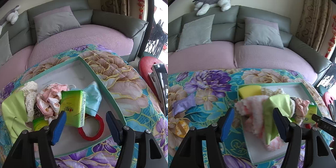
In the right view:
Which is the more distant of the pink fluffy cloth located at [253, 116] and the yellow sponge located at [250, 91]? the yellow sponge
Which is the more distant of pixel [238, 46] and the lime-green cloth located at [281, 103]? pixel [238, 46]
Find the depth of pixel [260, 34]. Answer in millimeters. 632 mm
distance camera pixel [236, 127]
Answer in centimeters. 18.5 cm
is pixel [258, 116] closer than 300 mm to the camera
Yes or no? yes
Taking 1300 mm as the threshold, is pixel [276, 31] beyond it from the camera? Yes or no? no
